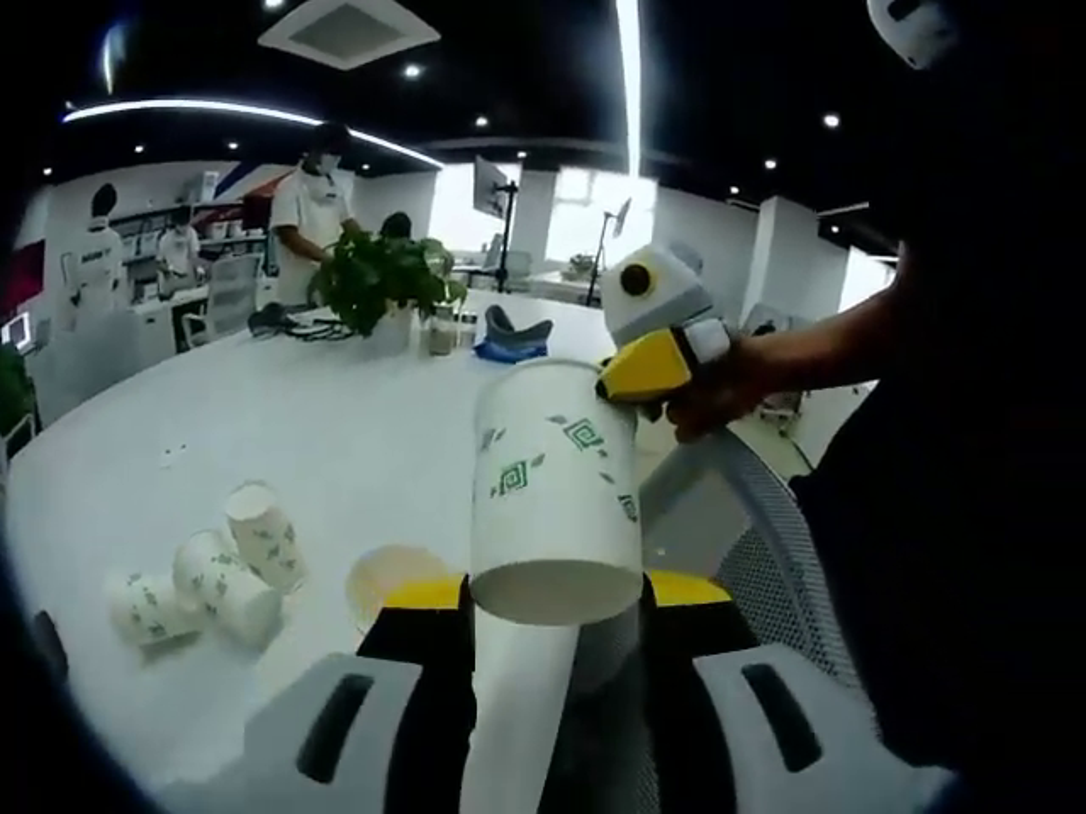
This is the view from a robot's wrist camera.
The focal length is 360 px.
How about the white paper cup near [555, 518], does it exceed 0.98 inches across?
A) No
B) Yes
B)
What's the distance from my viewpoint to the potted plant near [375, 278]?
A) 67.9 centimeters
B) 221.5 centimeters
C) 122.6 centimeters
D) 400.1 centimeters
A)
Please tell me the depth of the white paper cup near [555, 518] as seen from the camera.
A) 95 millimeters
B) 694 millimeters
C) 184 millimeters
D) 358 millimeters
A)
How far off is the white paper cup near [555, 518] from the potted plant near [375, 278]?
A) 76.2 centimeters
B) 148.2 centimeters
A)
